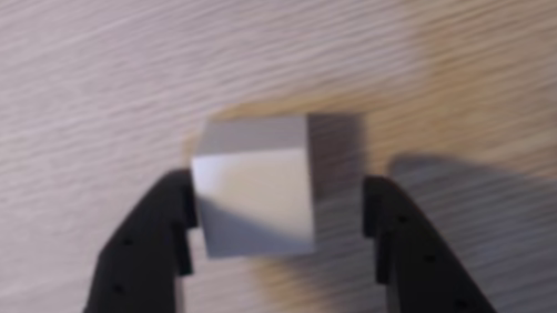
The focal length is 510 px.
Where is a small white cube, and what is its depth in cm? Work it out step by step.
Position in the image: (250, 162)
Edges: (195, 191), (311, 184)
Size in pixels = sqrt((311 - 195)^2 + (191 - 184)^2) = 116 px
Real size ≈ 2.7 cm
Distance = focal length * real size / size in pixels = 510 * 2.7 / 116 = 11.9 cm
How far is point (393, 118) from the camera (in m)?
0.148
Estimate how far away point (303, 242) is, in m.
0.119
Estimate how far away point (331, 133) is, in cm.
14.8
